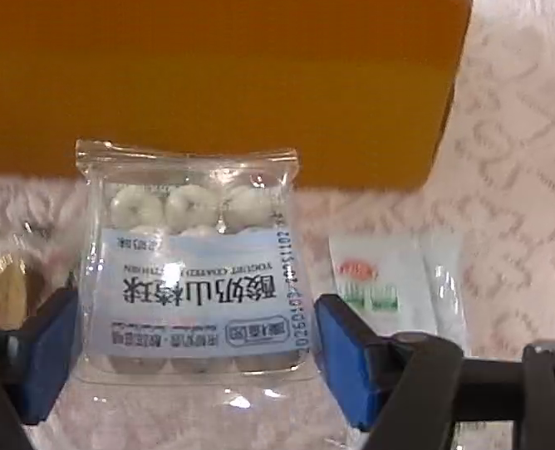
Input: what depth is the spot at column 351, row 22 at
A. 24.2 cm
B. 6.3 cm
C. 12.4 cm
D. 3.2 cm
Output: A.
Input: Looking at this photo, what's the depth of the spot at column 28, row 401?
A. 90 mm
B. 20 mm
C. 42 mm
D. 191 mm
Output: A.
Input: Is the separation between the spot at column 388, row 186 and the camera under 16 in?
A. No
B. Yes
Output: B.
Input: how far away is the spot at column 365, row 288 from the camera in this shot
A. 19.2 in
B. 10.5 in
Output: B.
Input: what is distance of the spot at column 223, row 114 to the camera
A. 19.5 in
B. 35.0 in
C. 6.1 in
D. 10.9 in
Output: D.
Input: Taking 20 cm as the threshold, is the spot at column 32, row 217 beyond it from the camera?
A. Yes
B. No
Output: A.
